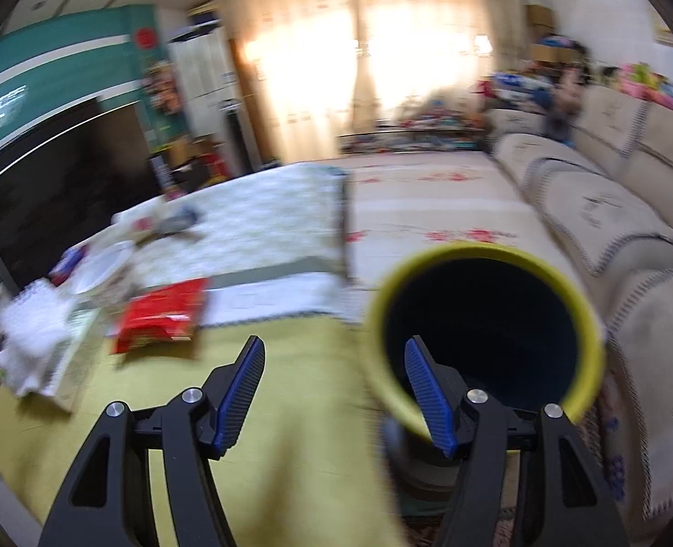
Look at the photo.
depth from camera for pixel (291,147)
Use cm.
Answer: 268.1 centimeters
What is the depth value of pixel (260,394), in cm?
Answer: 15.7 centimeters
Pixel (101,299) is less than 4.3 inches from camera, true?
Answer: No
